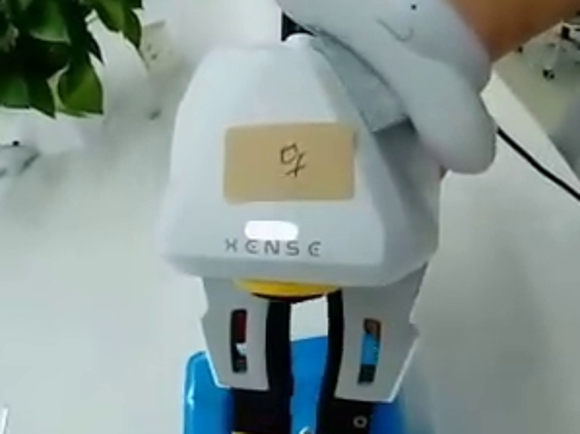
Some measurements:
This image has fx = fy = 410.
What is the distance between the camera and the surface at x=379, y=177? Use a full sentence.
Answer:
The estimated depth of the surface at x=379, y=177 from the camera is 8.0 cm.
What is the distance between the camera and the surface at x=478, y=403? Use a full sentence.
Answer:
The estimated depth of the surface at x=478, y=403 from the camera is 22.9 cm.
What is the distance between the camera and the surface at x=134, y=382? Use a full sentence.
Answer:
The estimated depth of the surface at x=134, y=382 from the camera is 28.5 cm.
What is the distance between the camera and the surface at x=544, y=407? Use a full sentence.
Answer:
The estimated depth of the surface at x=544, y=407 from the camera is 21.5 cm.
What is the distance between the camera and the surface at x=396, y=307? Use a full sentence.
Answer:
The estimated depth of the surface at x=396, y=307 from the camera is 14.3 cm.
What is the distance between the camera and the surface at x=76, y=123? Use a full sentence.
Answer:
The estimated depth of the surface at x=76, y=123 from the camera is 61.7 cm.
